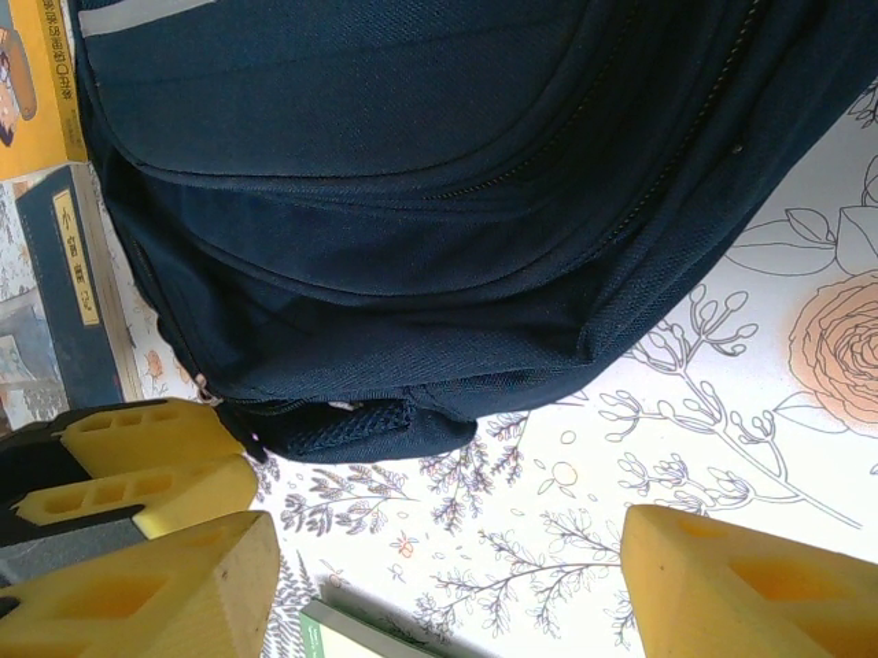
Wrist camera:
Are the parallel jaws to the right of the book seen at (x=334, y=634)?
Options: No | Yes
Yes
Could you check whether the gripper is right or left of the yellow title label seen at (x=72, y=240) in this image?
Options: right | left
right
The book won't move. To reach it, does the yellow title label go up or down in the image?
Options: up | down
down
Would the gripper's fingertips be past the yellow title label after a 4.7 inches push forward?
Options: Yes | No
No
